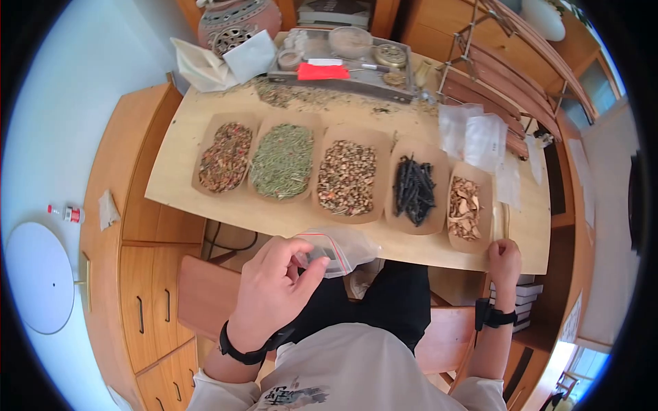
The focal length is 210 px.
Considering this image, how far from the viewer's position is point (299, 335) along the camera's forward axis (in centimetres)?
40.6

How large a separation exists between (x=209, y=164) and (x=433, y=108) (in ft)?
1.61

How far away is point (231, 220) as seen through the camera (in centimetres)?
36.1

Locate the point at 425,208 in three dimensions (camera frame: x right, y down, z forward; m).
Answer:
(0.183, 0.008, 0.350)

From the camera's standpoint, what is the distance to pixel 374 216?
33.1cm

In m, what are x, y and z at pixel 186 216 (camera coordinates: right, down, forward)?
(-0.651, 0.061, 0.855)

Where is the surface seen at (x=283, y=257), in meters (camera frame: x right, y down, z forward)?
(-0.040, 0.054, 0.203)

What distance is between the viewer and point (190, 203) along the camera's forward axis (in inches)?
14.43

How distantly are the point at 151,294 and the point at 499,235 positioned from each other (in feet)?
3.86

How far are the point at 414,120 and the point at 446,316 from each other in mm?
640

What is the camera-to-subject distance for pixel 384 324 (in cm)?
44.0

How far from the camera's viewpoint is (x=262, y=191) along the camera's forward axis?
1.125ft

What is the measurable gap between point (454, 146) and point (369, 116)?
0.19m

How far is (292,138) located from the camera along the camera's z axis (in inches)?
14.74

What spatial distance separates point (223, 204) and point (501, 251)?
564 mm

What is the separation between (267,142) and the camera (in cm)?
36.5

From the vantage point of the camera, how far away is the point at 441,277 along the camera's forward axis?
1127 millimetres

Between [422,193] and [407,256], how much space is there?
0.12 metres

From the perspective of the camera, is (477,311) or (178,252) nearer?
(477,311)
